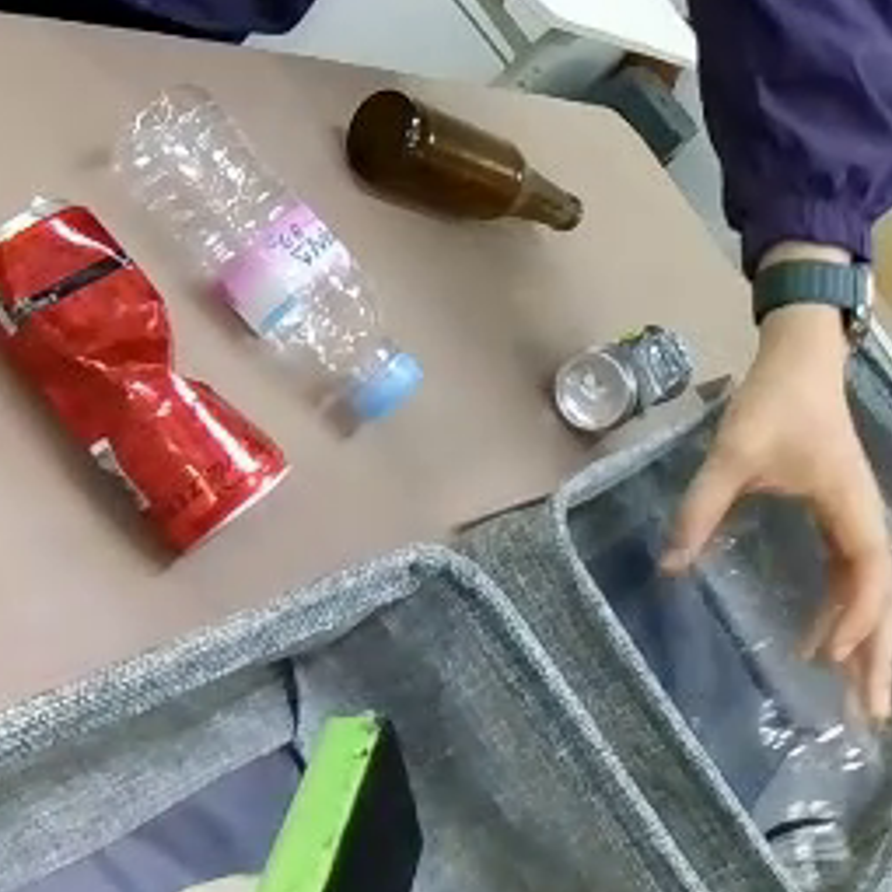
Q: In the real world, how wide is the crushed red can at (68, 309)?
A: Maybe 1.9 in.
